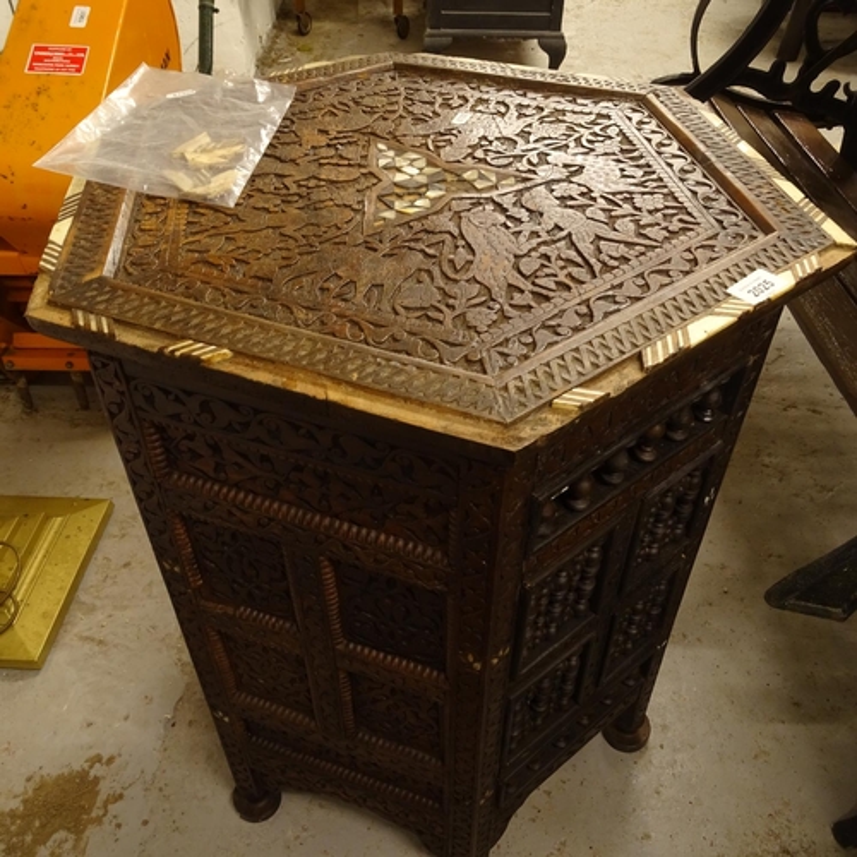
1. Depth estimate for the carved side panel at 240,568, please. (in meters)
0.853 metres
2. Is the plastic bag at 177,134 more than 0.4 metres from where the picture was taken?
yes
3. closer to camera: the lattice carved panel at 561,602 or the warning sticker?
the lattice carved panel
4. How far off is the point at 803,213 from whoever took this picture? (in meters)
0.814 metres
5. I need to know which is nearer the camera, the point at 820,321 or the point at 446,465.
the point at 446,465
